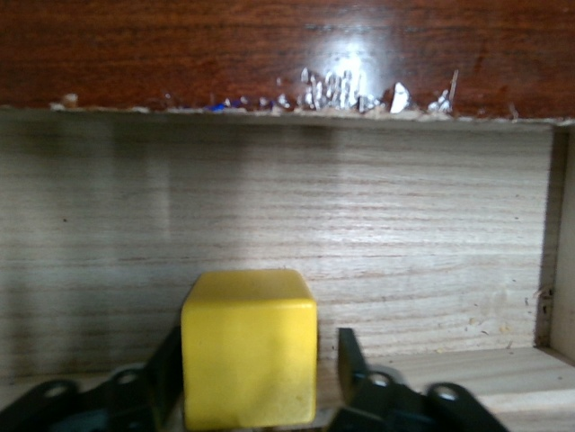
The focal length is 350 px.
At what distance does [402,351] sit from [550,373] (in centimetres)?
7.1

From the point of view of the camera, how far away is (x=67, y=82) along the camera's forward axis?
0.258ft

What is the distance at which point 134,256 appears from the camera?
16.8 centimetres

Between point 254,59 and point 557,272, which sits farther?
point 557,272

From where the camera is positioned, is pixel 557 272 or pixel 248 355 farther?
pixel 557 272

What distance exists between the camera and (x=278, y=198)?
0.567 feet

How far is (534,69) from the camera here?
0.09 m

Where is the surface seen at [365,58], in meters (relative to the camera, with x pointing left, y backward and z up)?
(-0.019, -0.086, 0.040)

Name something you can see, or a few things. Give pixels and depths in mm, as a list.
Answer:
- yellow block (250,346): 129 mm

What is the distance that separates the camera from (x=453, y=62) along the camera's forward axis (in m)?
0.09

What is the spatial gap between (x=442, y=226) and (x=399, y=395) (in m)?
0.10

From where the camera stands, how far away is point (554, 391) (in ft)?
0.53

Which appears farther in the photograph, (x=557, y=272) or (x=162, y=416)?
(x=557, y=272)

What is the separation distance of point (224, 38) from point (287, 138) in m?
0.09

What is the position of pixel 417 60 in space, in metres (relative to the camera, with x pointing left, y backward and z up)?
(-0.032, -0.088, 0.040)

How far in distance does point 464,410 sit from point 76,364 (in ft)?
0.56

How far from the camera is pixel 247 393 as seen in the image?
130 mm

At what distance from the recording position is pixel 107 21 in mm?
79
